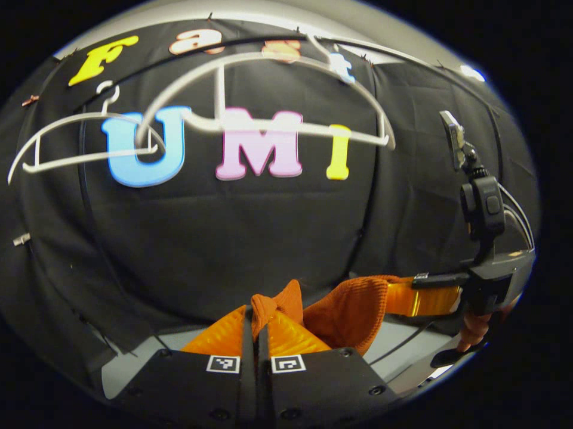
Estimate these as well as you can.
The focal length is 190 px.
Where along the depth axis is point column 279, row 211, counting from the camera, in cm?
Approximately 81.4 centimeters.
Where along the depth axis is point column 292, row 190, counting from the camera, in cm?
Approximately 81.5 centimeters.
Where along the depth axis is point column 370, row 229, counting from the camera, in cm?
Approximately 113.6 centimeters.
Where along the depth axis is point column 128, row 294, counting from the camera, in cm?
Approximately 59.0 centimeters.
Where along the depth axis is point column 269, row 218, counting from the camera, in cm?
Approximately 80.4 centimeters.
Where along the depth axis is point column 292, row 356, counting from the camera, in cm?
Approximately 6.5 centimeters.
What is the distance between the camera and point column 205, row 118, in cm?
Approximately 56.1 centimeters.
